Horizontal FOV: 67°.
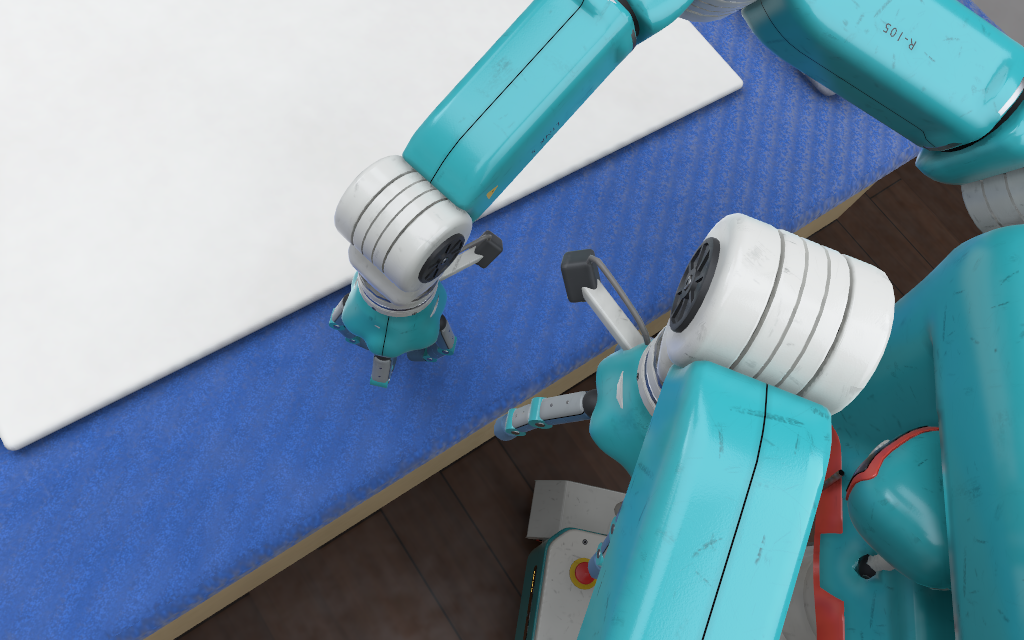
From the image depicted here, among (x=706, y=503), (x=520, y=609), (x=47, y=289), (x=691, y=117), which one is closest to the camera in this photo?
(x=706, y=503)

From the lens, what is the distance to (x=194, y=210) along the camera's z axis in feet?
2.524

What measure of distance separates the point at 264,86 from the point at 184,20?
4.89 inches

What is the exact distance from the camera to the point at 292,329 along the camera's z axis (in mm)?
753

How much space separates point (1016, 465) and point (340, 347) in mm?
555

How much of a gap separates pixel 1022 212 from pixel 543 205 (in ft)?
1.492

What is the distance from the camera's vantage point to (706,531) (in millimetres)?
270

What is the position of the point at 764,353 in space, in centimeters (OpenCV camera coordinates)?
(9.4, 1.2, 28.8)

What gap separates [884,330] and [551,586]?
0.997 metres

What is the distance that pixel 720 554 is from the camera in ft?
0.883

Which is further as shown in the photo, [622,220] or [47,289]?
[622,220]

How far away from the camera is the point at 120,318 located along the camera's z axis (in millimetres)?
711

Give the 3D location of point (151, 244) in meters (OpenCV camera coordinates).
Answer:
(-0.348, -0.073, 0.746)

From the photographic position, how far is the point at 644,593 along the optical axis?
266 millimetres

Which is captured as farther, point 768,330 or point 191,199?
point 191,199

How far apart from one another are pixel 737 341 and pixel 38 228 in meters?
0.700

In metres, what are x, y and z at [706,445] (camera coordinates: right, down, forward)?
(0.069, 0.045, 0.276)

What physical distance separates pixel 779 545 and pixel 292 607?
123.1 cm

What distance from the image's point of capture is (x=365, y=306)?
58.3 cm

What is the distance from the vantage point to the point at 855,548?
0.650m

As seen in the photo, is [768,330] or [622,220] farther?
[622,220]

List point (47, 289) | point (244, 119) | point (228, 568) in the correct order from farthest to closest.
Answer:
point (244, 119) → point (47, 289) → point (228, 568)

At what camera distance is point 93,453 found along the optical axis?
67.3 cm
